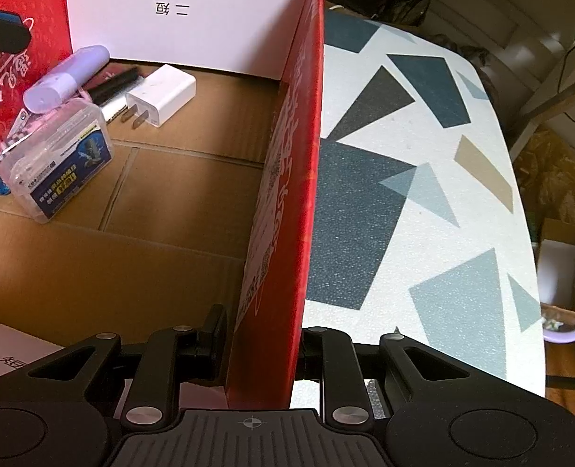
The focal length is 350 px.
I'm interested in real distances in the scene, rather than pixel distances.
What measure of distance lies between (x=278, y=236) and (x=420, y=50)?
42.2cm

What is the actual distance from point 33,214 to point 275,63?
22.9 centimetres

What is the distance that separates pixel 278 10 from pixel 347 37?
174mm

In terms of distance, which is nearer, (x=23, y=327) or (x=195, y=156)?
(x=23, y=327)

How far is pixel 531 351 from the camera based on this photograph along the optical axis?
228 millimetres

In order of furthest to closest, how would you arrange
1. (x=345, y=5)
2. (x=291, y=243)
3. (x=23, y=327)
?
(x=345, y=5), (x=23, y=327), (x=291, y=243)

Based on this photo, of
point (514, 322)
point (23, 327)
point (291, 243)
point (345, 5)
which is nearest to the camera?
point (291, 243)

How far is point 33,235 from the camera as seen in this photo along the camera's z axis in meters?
0.192

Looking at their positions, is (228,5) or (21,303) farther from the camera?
(228,5)

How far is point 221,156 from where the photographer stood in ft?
0.815

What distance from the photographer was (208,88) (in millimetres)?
279

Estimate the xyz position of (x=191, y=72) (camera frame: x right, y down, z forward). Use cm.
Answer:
(-8.5, -14.8, 28.7)

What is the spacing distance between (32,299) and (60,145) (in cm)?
10.0

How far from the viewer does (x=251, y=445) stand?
0.157 ft

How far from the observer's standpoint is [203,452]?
0.045 m

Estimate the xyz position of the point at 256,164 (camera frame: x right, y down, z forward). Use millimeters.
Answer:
(-22, -51, 252)

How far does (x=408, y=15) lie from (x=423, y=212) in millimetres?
871

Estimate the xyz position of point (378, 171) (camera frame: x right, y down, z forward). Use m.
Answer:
(0.075, -0.049, 0.275)

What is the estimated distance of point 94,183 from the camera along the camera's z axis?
0.218m

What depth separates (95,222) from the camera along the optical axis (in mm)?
207

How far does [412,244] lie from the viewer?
24.8 cm

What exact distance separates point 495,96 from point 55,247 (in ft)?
4.165

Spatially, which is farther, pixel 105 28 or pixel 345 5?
pixel 345 5
